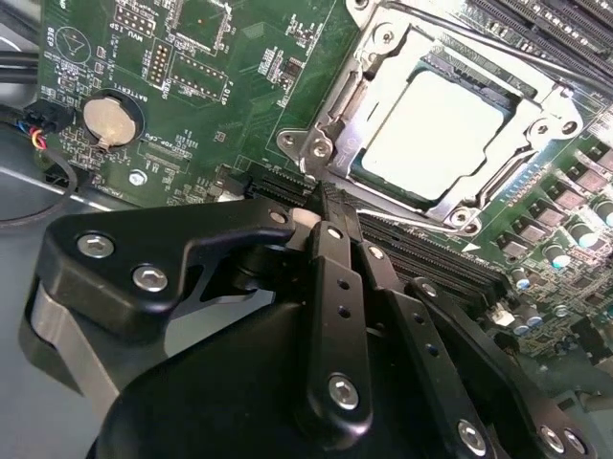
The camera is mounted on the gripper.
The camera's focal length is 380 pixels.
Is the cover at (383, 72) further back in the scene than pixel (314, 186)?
nope

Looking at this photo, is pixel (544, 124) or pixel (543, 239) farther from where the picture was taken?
pixel (543, 239)

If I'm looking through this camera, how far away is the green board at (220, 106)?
around 14.7 cm

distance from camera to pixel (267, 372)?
around 6.8 cm

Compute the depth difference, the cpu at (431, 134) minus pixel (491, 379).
around 4.9 cm

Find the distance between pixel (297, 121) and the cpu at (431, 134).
around 5.1 cm

